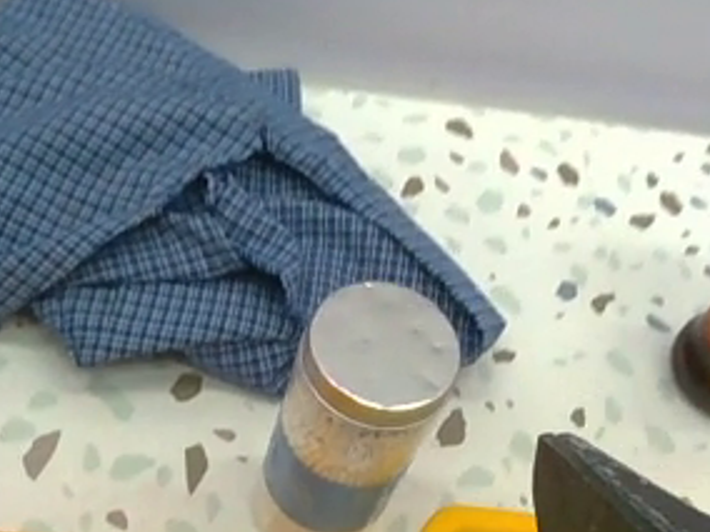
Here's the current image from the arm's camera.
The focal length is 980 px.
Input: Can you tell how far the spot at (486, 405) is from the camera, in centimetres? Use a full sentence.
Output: The distance between the camera and the spot at (486, 405) comes out to 52.7 cm.
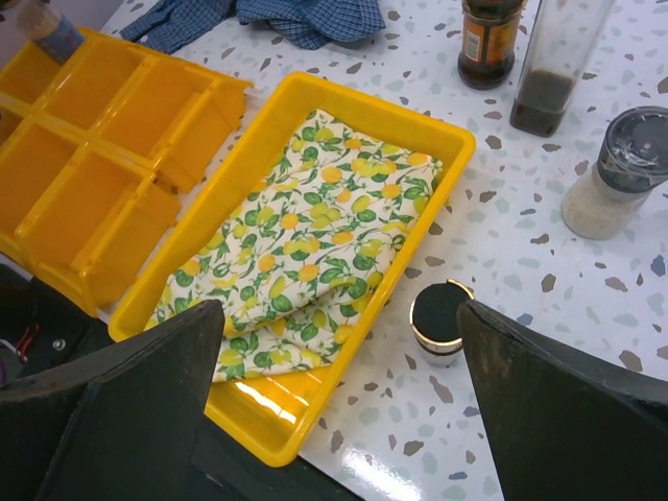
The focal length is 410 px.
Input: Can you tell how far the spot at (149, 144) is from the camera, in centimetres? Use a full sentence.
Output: The distance between the camera and the spot at (149, 144) comes out to 57.7 cm.
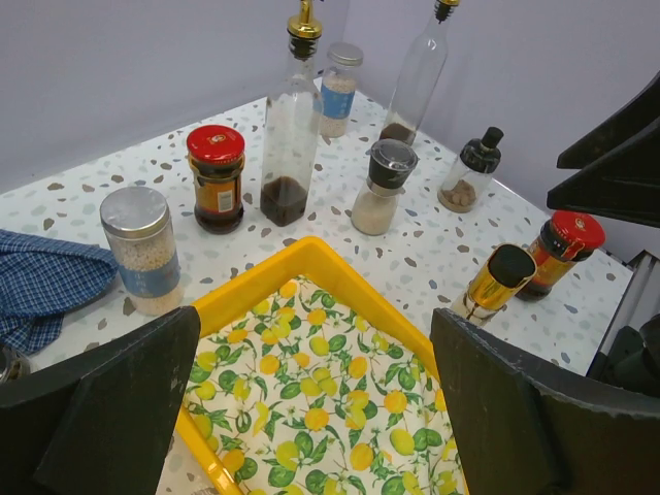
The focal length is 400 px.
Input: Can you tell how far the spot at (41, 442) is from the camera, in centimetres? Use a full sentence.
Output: The distance between the camera and the spot at (41, 442) comes out to 6.8 cm.
